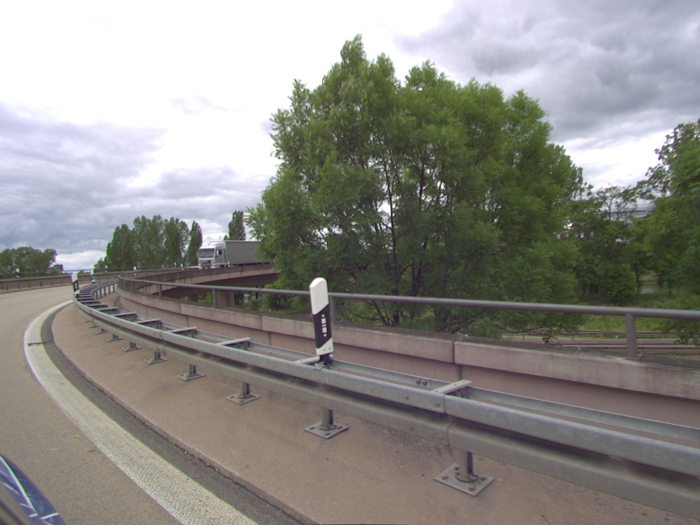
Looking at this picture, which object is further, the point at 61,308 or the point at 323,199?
the point at 61,308

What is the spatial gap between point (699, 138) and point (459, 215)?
495 centimetres

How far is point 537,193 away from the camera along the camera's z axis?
8051 millimetres

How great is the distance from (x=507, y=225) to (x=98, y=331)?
8621mm

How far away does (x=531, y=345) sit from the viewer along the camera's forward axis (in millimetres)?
22613

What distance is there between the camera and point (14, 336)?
9.99 metres

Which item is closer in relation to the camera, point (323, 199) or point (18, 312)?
point (323, 199)

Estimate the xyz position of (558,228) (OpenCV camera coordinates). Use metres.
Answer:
(4.07, -0.65, 8.45)

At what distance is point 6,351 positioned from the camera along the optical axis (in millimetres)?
8096

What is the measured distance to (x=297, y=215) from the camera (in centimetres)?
707

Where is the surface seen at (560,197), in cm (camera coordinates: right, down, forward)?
(420, -126, 859)

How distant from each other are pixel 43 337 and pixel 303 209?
280 inches

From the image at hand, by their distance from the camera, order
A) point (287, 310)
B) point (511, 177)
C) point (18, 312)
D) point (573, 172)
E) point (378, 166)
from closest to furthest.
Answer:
point (378, 166) < point (511, 177) < point (573, 172) < point (18, 312) < point (287, 310)

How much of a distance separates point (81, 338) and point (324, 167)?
248 inches

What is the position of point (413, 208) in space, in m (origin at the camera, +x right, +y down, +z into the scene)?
(1.03, -0.86, 7.10)

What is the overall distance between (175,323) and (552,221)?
776 cm

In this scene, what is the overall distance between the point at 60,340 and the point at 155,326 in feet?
5.75

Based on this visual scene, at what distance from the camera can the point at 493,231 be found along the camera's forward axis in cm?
679

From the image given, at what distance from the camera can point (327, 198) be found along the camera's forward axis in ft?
21.0

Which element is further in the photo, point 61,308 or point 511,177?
point 61,308

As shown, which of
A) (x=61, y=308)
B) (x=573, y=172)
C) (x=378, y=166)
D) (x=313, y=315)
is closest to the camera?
(x=378, y=166)

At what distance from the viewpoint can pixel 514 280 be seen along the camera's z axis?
24.8ft

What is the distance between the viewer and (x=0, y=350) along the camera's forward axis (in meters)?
8.17
